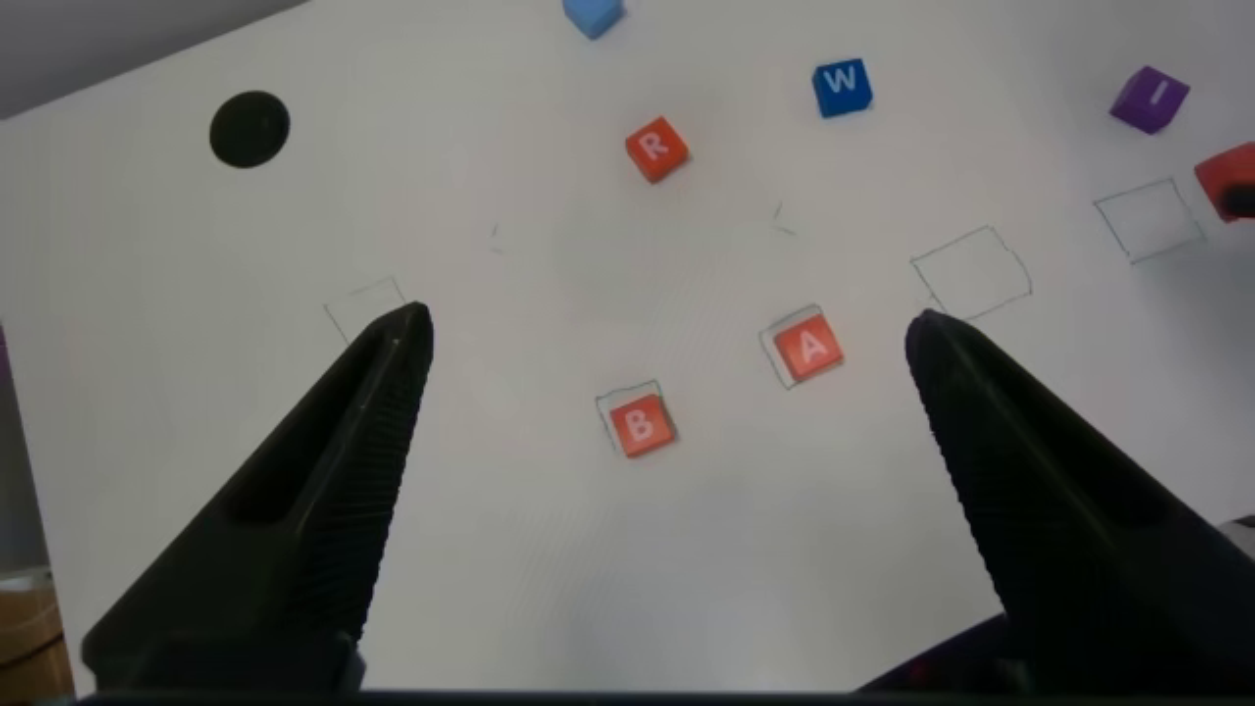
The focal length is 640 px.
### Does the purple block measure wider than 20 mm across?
Yes.

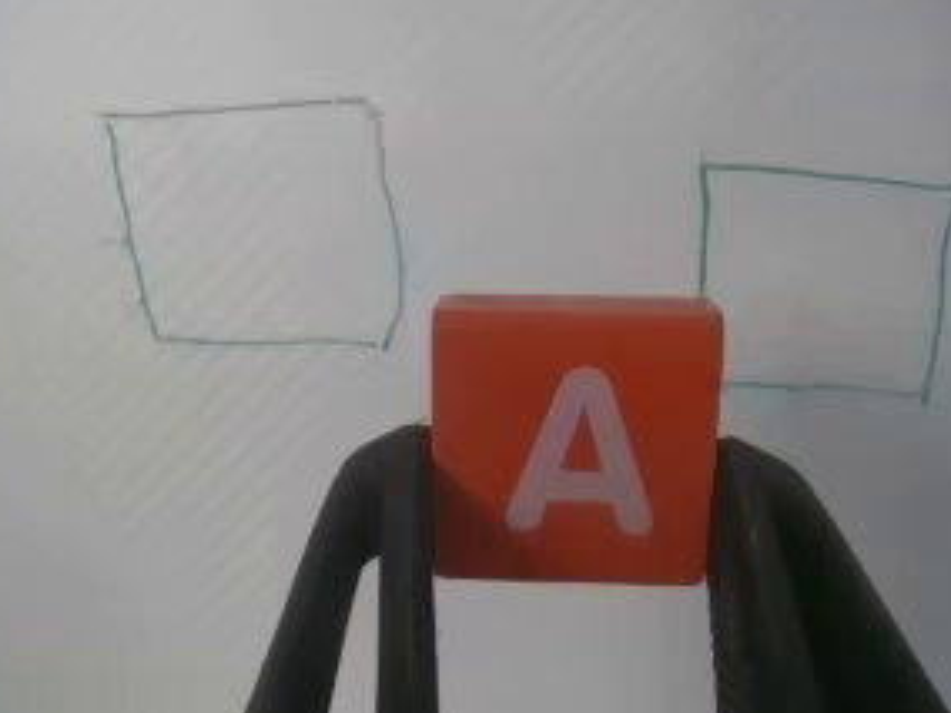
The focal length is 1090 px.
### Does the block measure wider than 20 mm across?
Yes.

